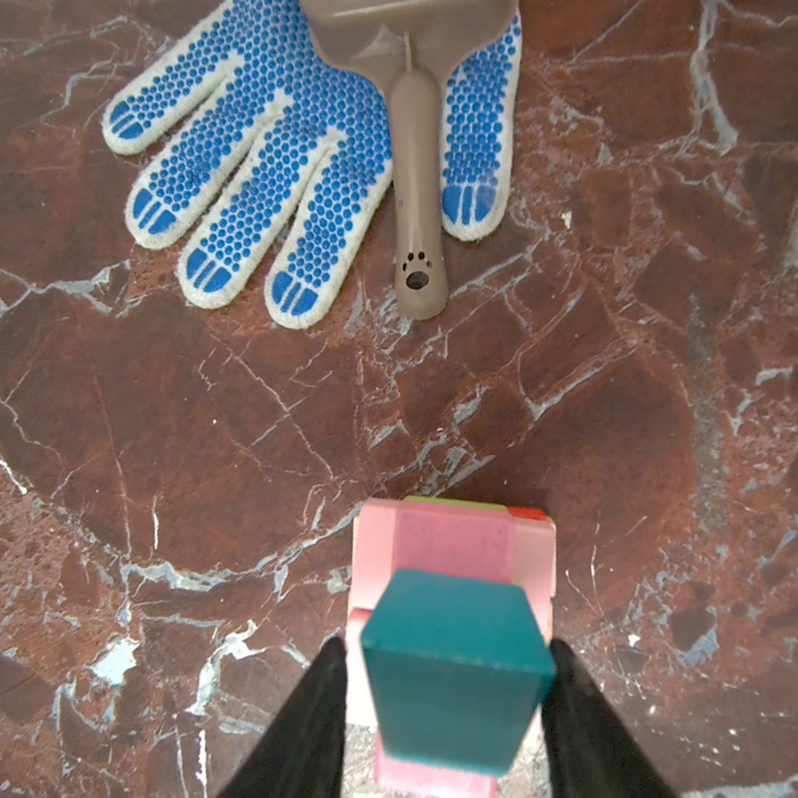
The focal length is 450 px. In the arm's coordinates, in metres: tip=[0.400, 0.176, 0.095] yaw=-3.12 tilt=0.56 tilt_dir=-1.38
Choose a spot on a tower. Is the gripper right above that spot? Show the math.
Tower: pixel (450, 542)
Spot straight below the gripper: (435, 659)
Offset right in the picture ≈ 0.001 m
Offset up in the picture ≈ 0.018 m
Picture right, in the arm's axes = (cos(yaw), sin(yaw)) = (cos(-3.12), sin(-3.12)) = (-1.000, -0.022)
Picture up, in the arm's axes = (-sin(yaw), cos(yaw)) = (0.022, -1.000)
Move = offset right * picture right + offset up * picture up = 0.001 * (-1.000, -0.022) + 0.018 * (0.022, -1.000) = (-0.001, -0.018) m
New position = tip + move = (0.400, 0.176) + (-0.001, -0.018) = (0.399, 0.158) m
Length of the move = sqrt((-0.001)^2 + (-0.018)^2) = 0.018 m
Lined up (within 0.02 m)? 0.018 < 0.02, so yes
